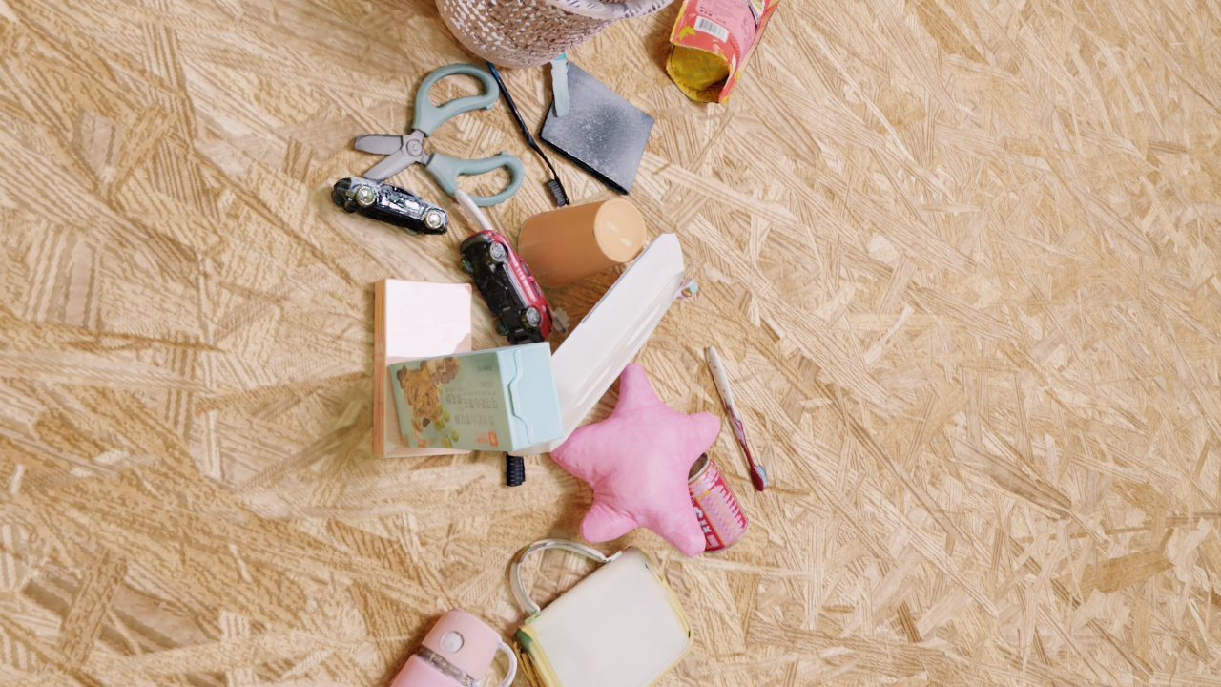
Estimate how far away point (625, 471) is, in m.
0.84
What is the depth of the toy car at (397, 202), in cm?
76.6
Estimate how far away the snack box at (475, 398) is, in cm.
70.1
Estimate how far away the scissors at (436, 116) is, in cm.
81.2
